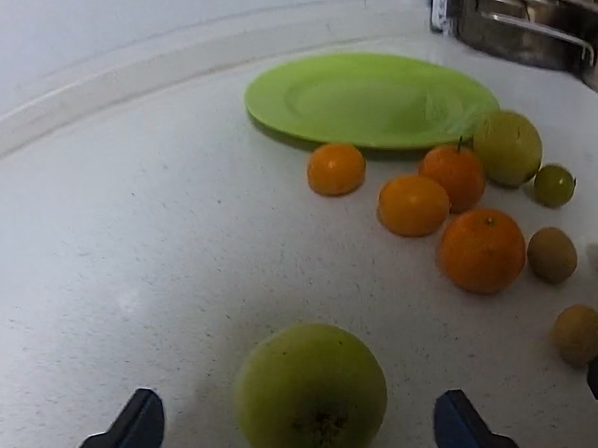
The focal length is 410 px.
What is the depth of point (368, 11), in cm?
48.8
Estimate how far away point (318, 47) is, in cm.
48.8
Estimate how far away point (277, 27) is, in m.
0.44
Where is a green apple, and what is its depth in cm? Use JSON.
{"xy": [311, 397], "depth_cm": 11.4}
